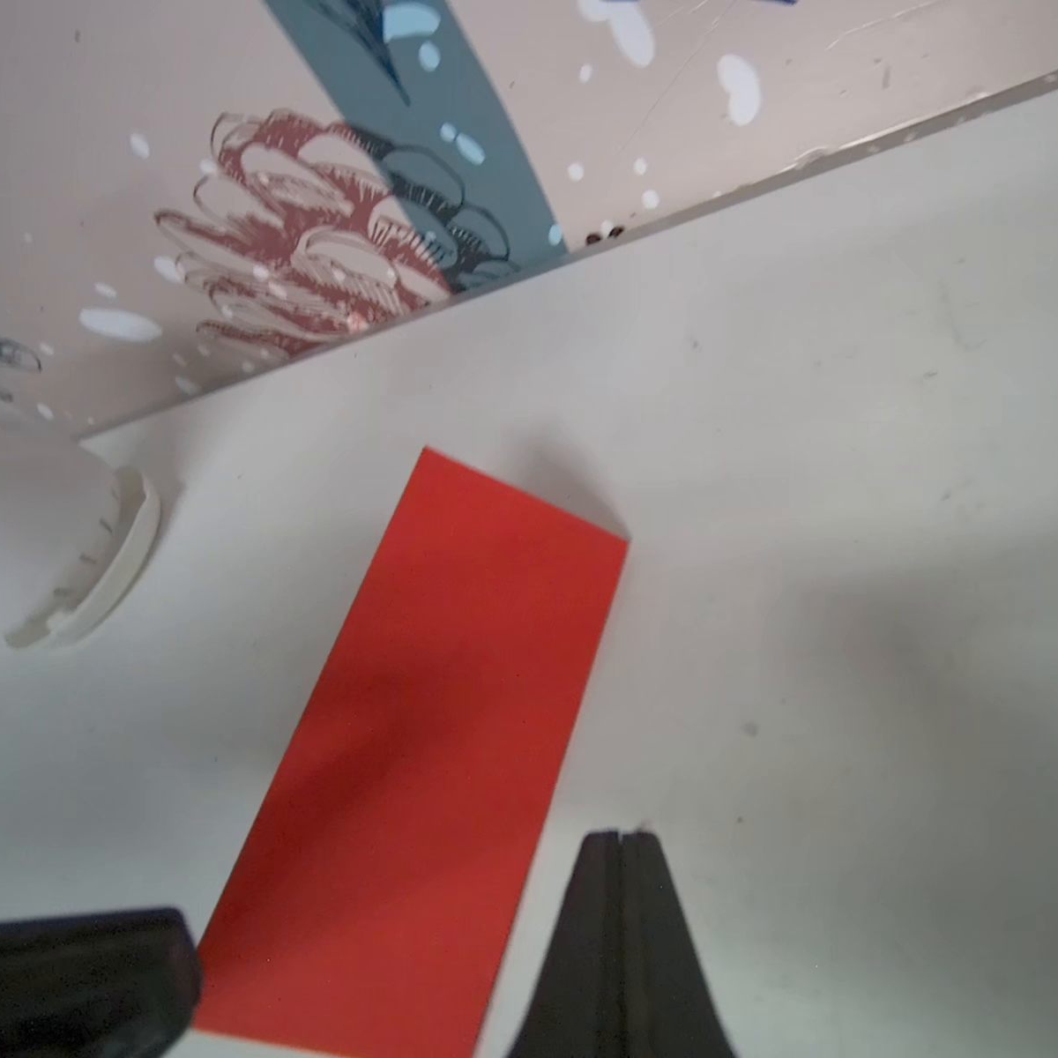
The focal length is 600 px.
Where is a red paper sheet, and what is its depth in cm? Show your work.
Position in the image: (386, 784)
Endpoints: (295, 733), (546, 812)
Size in the image = sqrt((546 - 295)^2 + (812 - 733)^2) = 263 px
Real size: about 7.4 cm
Distance = focal length * real size / size in the image = 600 * 7.4 / 263 = 16.9 cm
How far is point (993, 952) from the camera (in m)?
0.126
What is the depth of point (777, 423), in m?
0.211
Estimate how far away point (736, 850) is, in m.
0.155
